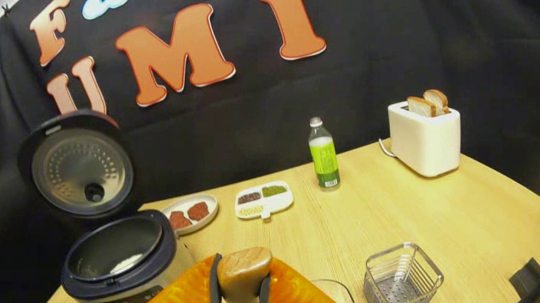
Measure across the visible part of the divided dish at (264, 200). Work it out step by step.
Real size ~ 17.3 cm
Edge pixels: (235, 210), (292, 192)
Size in the image = sqrt((292 - 235)**2 + (210 - 192)**2) = 60 px
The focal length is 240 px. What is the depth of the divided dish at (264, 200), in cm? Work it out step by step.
Distance from the camera = focal length * real size / size in the image = 240 * 17.3 / 60 = 69.2 cm
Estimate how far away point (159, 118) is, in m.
0.86
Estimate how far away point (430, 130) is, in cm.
41.9
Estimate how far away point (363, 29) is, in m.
0.69
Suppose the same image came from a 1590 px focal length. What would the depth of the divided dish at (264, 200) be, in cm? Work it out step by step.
Distance from the camera = focal length * real size / size in the image = 1590 * 17.3 / 60 = 458.4 cm
